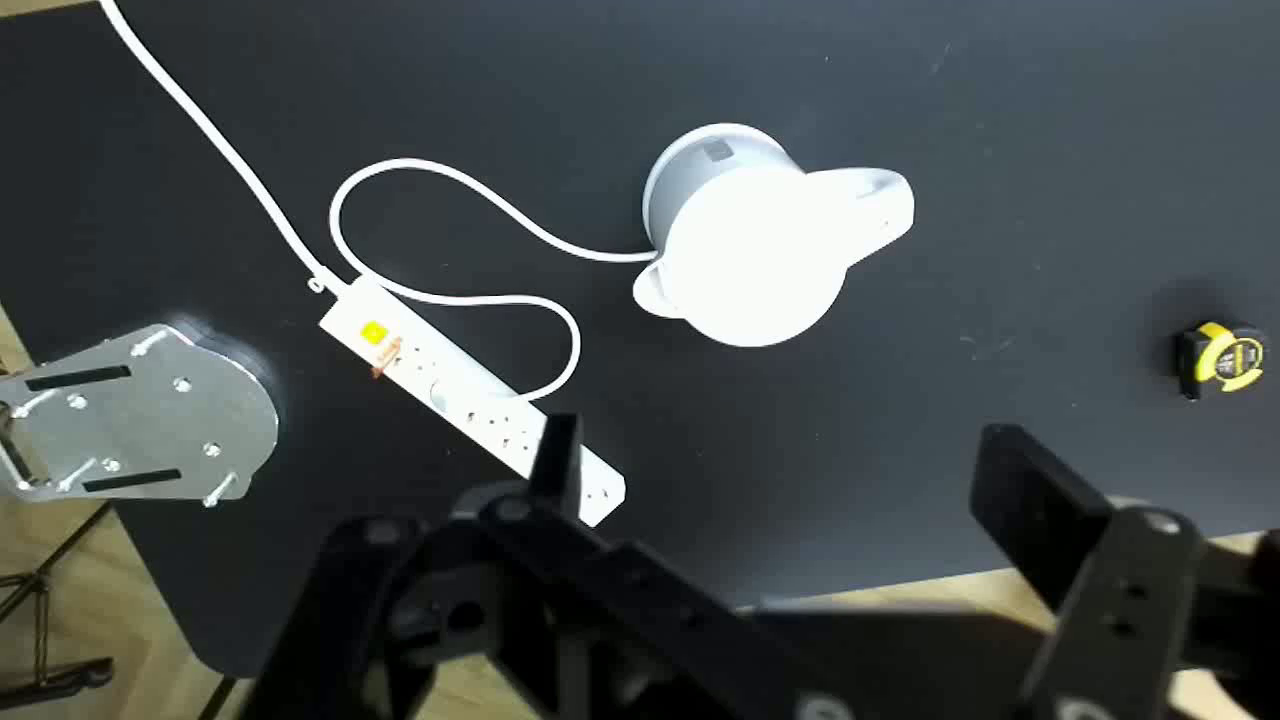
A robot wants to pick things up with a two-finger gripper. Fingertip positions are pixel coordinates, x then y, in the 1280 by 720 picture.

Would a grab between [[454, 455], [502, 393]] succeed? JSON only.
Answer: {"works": false, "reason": "off_balance"}

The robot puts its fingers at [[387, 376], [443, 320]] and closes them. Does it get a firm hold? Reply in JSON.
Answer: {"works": true}

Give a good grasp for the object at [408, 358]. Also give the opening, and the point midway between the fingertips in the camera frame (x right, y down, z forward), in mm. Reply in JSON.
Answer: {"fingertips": [[427, 411], [482, 349]], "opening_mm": 86, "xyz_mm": [-176, 16, 685]}

